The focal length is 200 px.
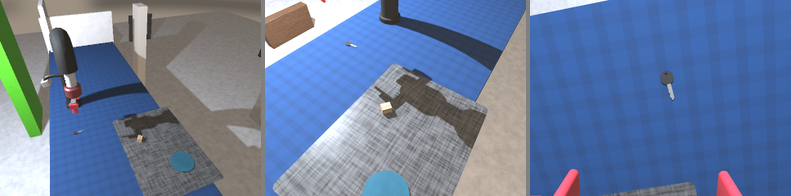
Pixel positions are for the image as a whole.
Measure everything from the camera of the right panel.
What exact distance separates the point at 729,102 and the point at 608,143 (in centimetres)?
21.2

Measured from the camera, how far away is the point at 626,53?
0.298m

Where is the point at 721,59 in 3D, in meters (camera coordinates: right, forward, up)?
(0.091, 0.306, 0.058)

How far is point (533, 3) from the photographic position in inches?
38.72

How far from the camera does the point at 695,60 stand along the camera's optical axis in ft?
1.000

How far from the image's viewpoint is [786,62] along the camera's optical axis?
0.311 meters

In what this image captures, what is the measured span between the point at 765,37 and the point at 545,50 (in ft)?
1.081

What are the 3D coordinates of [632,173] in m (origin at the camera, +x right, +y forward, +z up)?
(-0.050, 0.350, -0.134)

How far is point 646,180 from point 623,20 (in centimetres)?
27.1

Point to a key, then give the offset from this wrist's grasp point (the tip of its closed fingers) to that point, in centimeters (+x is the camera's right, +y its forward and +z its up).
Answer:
[668,81], offset (1.9, 17.5, 8.2)

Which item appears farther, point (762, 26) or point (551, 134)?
point (551, 134)

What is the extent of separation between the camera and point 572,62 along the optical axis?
0.298m

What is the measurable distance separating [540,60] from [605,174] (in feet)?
0.719

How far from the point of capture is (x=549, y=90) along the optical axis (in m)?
0.308

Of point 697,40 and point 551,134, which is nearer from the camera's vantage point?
point 697,40

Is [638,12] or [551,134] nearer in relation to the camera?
[638,12]

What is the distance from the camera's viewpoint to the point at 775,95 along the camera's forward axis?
0.323m

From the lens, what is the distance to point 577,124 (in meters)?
0.323
